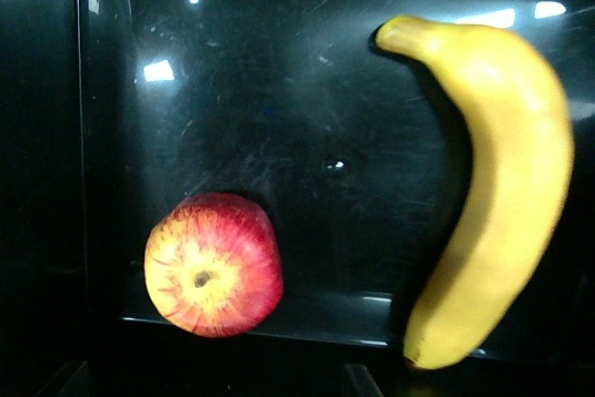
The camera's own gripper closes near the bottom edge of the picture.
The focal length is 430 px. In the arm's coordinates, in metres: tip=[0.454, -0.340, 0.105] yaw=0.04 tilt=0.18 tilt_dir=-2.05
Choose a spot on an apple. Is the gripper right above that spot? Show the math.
Apple: pixel (212, 265)
Going straight down, the gripper lands at: (229, 332)
Gap right in the image: about -0.007 m
Gap up in the image: about 0.034 m
Image right, in the arm's axes = (cos(yaw), sin(yaw)) = (cos(0.04), sin(0.04)) = (0.999, 0.040)
Image up, in the arm's axes = (-sin(yaw), cos(yaw)) = (-0.040, 0.999)
Move = gap right * image right + gap up * image up = -0.007 * (0.999, 0.040) + 0.034 * (-0.040, 0.999) = (-0.008, 0.034) m
Goal = tip + move = (0.454, -0.340) + (-0.008, 0.034) = (0.446, -0.306) m
Distance to move = sqrt((-0.008)^2 + 0.034^2) = 0.035 m
Lined up (within 0.02 m)? 0.035 >= 0.02, so no
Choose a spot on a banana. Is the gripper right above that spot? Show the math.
Banana: pixel (489, 188)
Going straight down, the gripper lands at: (229, 332)
Gap right in the image: about 0.126 m
Gap up in the image: about 0.065 m
Image right, in the arm's axes = (cos(yaw), sin(yaw)) = (cos(0.04), sin(0.04)) = (0.999, 0.040)
Image up, in the arm's axes = (-sin(yaw), cos(yaw)) = (-0.040, 0.999)
Move = gap right * image right + gap up * image up = 0.126 * (0.999, 0.040) + 0.065 * (-0.040, 0.999) = (0.123, 0.070) m
Goal = tip + move = (0.454, -0.340) + (0.123, 0.070) = (0.577, -0.270) m
Distance to move = sqrt(0.123^2 + 0.070^2) = 0.142 m
Lined up (within 0.02 m)? 0.142 >= 0.02, so no
